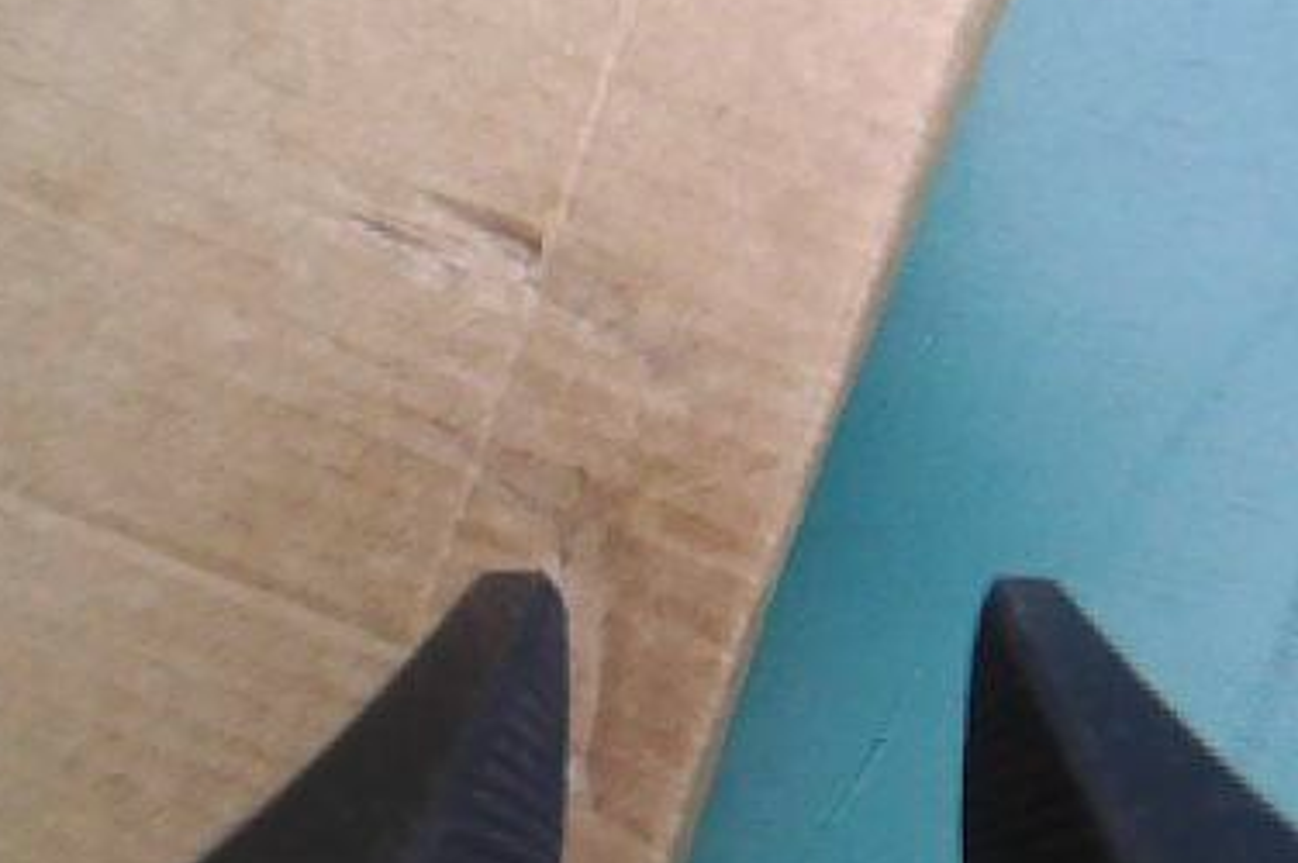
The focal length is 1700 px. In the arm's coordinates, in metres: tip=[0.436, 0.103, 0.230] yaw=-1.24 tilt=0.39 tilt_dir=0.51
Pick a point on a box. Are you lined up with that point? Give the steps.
Box: pixel (315, 46)
Spot straight below the gripper: (780, 627)
Offset right in the image ~ -0.043 m
Offset up in the image ~ 0.051 m
Image right, in the arm's axes = (cos(yaw), sin(yaw)) = (cos(-1.24), sin(-1.24)) = (0.325, -0.946)
Image up, in the arm's axes = (-sin(yaw), cos(yaw)) = (0.946, 0.325)
Move = offset right * image right + offset up * image up = -0.043 * (0.325, -0.946) + 0.051 * (0.946, 0.325) = (0.034, 0.057) m
New position = tip + move = (0.436, 0.103) + (0.034, 0.057) = (0.470, 0.160) m
Distance to move = sqrt(0.034**2 + 0.057**2) = 0.066 m
Lined up (within 0.02 m)? 0.066 >= 0.02, so no
